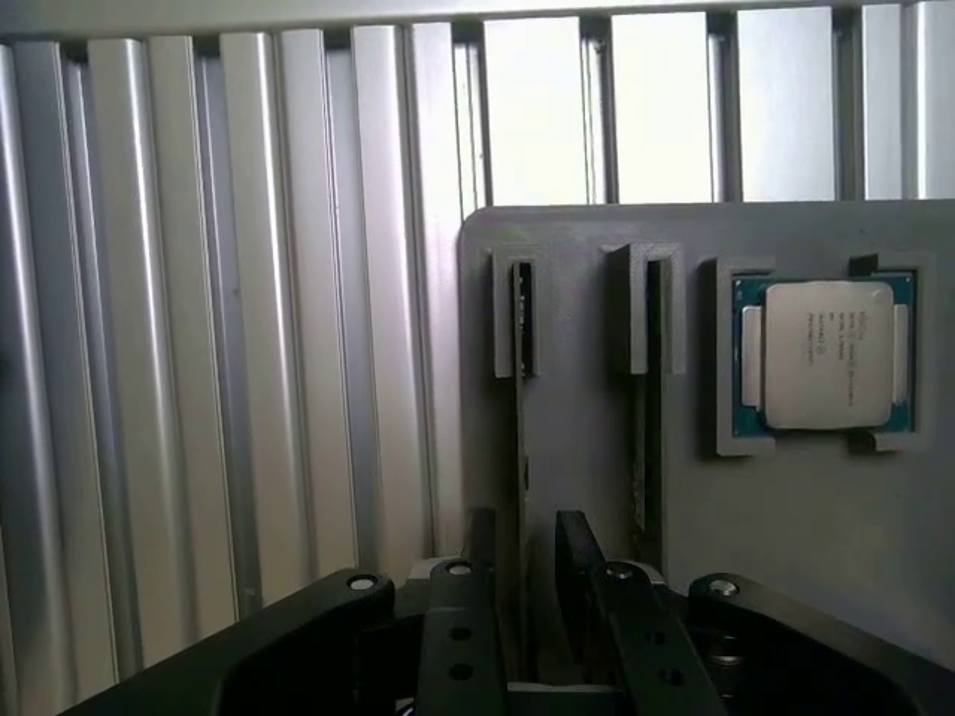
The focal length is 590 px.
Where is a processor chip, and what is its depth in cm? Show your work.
Pixel: (827, 334)
Opposite edges: (828, 281), (828, 428)
Apparent size = 428 - 281 = 147 px
Actual size ≈ 4.2 cm
Depth = focal length × actual size / apparent size = 590 × 4.2 / 147 = 16.9 cm
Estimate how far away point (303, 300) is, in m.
0.19
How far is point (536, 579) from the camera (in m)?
0.18
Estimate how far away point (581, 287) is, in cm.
17.8
